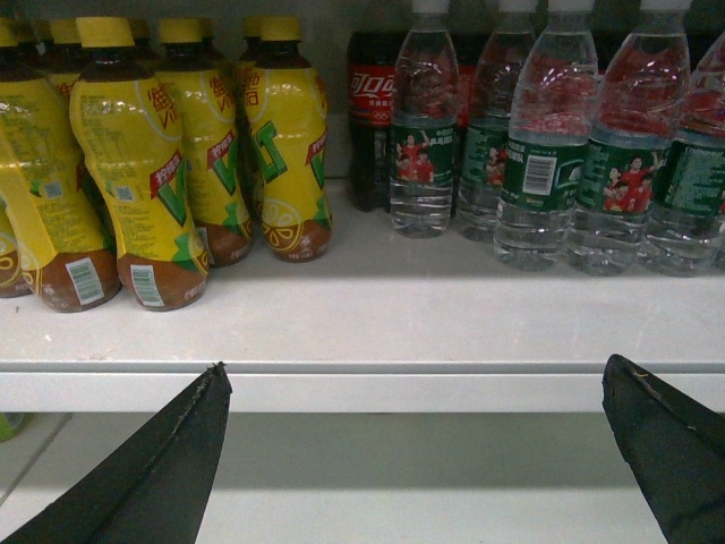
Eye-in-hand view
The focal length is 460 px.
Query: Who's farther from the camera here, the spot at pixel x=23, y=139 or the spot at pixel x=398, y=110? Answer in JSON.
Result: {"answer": "spot at pixel x=398, y=110"}
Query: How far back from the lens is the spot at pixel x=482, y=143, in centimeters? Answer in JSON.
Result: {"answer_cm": 42.2}
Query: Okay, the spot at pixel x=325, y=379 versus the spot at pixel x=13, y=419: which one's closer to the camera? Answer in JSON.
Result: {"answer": "spot at pixel x=325, y=379"}
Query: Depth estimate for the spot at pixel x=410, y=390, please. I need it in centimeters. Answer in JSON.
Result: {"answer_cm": 31.0}
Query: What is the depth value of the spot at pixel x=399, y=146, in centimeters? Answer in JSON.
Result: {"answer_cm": 43.6}
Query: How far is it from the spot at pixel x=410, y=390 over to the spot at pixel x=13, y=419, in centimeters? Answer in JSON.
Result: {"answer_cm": 54.7}
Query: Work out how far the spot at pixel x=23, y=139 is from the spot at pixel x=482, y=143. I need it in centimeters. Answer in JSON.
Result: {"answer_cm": 35.6}
